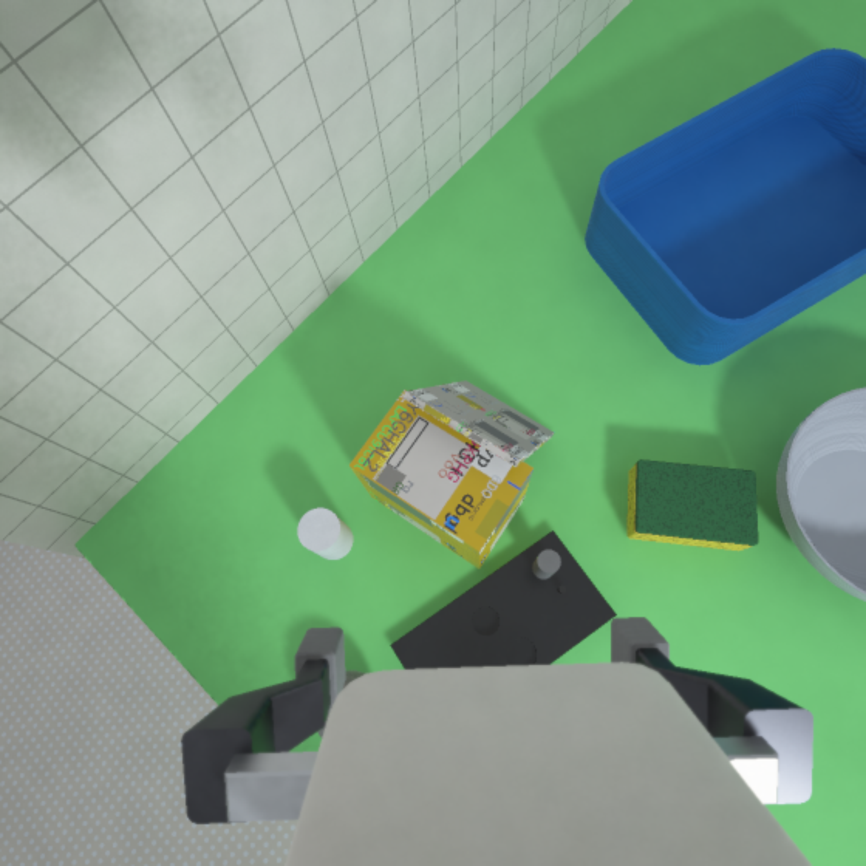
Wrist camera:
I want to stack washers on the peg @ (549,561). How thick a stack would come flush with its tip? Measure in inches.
Approx. 1.8 inches
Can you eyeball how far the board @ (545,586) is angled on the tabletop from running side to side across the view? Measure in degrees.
Approx. 34 degrees
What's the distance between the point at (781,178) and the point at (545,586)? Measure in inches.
Approx. 19.5 inches
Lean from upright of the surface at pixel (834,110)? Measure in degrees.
Approx. 0 degrees
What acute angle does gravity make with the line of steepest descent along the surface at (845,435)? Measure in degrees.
Approx. 48 degrees
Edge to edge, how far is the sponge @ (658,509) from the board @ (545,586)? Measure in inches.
Approx. 2.0 inches
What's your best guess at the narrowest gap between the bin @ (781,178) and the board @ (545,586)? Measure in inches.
Approx. 8.2 inches
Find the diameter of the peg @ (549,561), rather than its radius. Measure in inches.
Approx. 0.7 inches
